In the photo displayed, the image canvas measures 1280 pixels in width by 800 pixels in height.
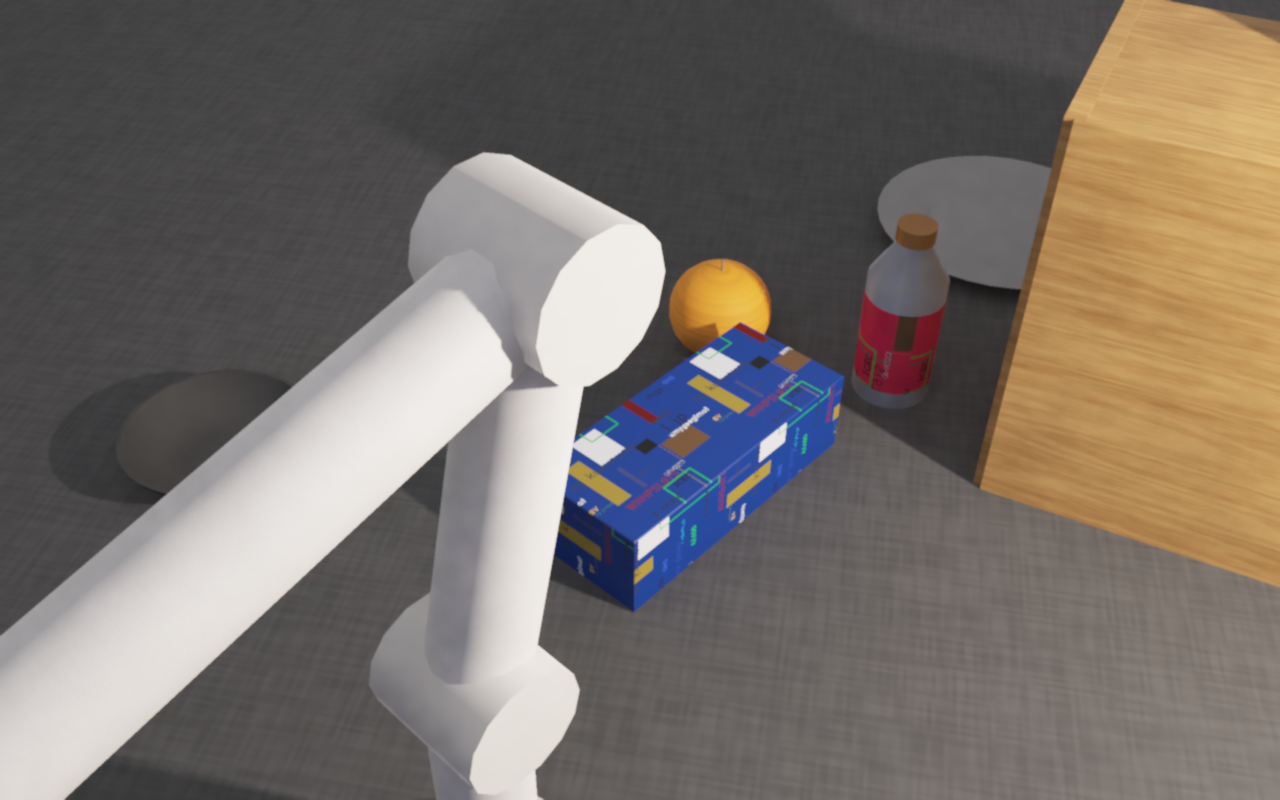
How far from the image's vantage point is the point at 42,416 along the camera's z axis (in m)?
1.007

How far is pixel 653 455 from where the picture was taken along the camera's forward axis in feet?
2.884

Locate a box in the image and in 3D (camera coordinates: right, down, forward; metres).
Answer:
[691, 460], at (0.035, 0.041, 0.876)

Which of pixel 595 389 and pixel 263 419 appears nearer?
pixel 263 419

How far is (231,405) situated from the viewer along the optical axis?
3.283 ft

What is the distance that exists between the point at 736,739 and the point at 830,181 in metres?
0.675

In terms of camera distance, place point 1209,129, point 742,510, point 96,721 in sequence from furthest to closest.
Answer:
1. point 742,510
2. point 1209,129
3. point 96,721

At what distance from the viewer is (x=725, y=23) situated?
61.90 inches

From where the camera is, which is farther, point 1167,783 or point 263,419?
point 1167,783

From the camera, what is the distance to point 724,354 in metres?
0.965

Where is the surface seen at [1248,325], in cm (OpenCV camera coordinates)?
(37.3, -4.6, 78.3)

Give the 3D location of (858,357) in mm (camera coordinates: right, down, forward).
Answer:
(175, -34, 1021)

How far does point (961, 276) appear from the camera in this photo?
1135 mm

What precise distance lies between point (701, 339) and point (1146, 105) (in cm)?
38.5

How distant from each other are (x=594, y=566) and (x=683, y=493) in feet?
0.263

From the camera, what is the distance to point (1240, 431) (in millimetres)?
828

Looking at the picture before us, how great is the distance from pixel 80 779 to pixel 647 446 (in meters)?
0.532

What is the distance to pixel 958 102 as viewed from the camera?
1422 mm
